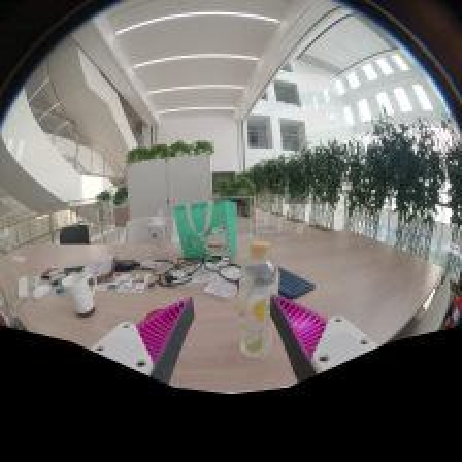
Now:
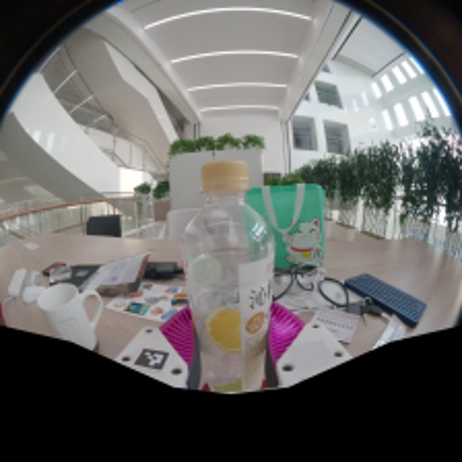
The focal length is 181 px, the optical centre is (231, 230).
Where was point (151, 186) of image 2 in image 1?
[111, 193]
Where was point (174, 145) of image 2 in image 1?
[131, 153]
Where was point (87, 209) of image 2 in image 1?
[53, 218]
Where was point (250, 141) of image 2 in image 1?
[200, 147]
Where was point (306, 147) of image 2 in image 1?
[261, 145]
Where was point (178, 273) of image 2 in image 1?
[136, 265]
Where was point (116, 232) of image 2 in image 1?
[85, 239]
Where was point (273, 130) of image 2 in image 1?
[228, 130]
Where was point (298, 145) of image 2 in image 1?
[253, 143]
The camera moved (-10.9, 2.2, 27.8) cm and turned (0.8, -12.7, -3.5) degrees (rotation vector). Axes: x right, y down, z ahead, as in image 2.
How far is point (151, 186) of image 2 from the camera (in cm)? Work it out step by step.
Same point in image 1: (111, 193)
Lens distortion: too large to triangulate
Estimated depth ≈ 312.9 cm
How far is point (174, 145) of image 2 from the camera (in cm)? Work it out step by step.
Same point in image 1: (131, 153)
Lens distortion: too large to triangulate
Estimated depth ≈ 285.2 cm
